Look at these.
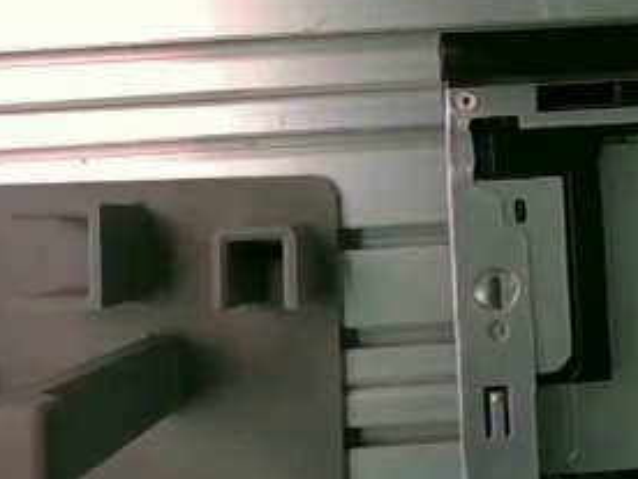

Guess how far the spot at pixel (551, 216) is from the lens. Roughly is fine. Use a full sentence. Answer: From where the picture was taken, the spot at pixel (551, 216) is about 196 millimetres away.
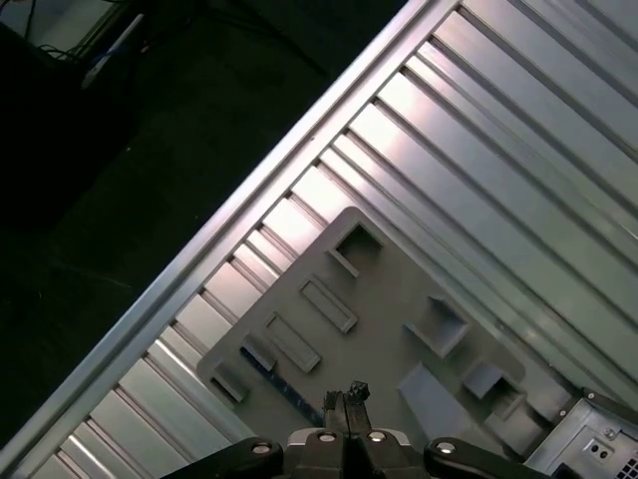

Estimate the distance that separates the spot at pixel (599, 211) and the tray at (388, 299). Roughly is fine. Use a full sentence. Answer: Measured point to point, the spot at pixel (599, 211) and the tray at (388, 299) are 207 millimetres apart.
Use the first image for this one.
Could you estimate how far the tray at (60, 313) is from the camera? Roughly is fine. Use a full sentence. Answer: The tray at (60, 313) lies at roughly 385 millimetres from the camera.
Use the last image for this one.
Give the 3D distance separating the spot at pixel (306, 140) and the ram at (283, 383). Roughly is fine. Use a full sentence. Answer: The Euclidean distance from the spot at pixel (306, 140) to the ram at (283, 383) measures 218 millimetres.
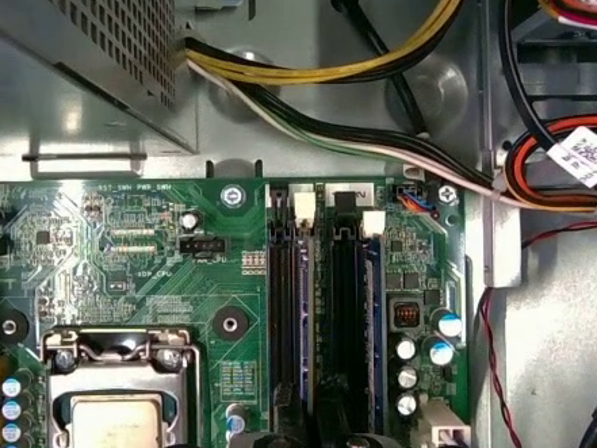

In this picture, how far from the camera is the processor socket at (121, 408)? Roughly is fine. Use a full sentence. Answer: Looking through the camera, the processor socket at (121, 408) is about 176 millimetres away.
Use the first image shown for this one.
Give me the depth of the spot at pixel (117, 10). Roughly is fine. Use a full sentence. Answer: The spot at pixel (117, 10) is at a depth of 386 millimetres.
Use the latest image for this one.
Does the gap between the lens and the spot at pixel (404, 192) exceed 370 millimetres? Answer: no
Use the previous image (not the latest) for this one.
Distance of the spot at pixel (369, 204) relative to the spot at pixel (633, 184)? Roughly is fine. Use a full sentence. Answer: Measured in 3D, the distance from the spot at pixel (633, 184) to the spot at pixel (369, 204) is 238 millimetres.
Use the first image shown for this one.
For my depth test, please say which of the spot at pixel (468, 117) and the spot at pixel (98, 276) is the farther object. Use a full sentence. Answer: Of the spot at pixel (468, 117) and the spot at pixel (98, 276), the more distant from the viewpoint is the spot at pixel (98, 276).
